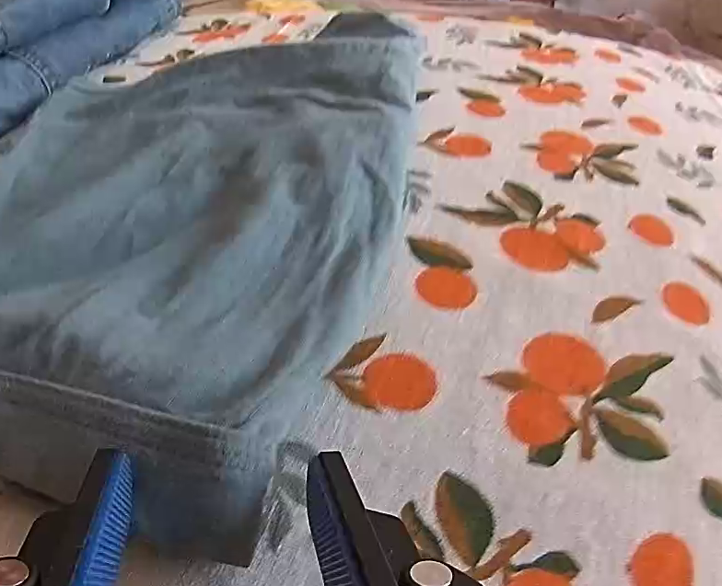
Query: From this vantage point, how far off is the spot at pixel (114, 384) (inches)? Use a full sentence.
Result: Measured from the camera, the spot at pixel (114, 384) is 6.3 inches away.
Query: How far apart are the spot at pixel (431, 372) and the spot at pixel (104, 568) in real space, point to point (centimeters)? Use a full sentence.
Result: The 3D distance between the spot at pixel (431, 372) and the spot at pixel (104, 568) comes to 11.9 centimeters.
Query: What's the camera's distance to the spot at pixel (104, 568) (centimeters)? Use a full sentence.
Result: The distance from the camera to the spot at pixel (104, 568) is 8.0 centimeters.
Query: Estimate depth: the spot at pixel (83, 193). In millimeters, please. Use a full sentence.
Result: In this image, the depth of the spot at pixel (83, 193) is roughly 242 millimeters.
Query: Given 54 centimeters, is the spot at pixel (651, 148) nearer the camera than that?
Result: Yes.
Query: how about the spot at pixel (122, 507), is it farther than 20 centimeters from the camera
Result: No.
